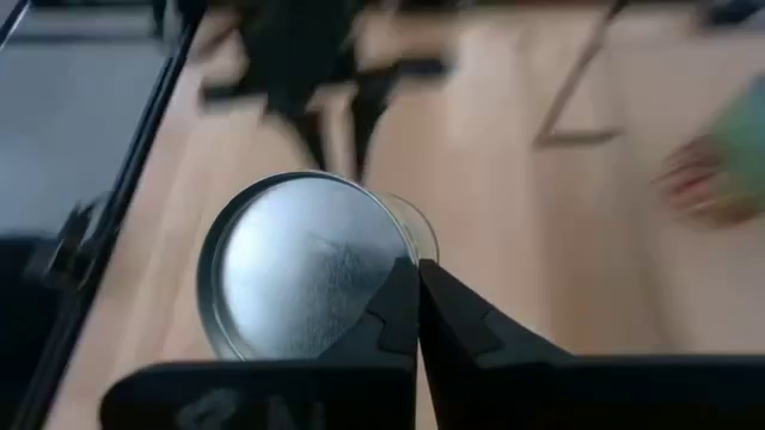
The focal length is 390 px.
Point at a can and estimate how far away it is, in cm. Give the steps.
Location: (306, 240)
Endpoints: (206, 334), (375, 195)
Apparent size = sqrt((375 - 206)**2 + (334 - 195)**2) = 219 px
Physical size ~ 6.8 cm
Distance = focal length * physical size / apparent size = 390 * 6.8 / 219 = 12.1 cm
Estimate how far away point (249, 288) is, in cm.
12.0
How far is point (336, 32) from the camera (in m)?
0.21
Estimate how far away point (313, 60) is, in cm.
21.6
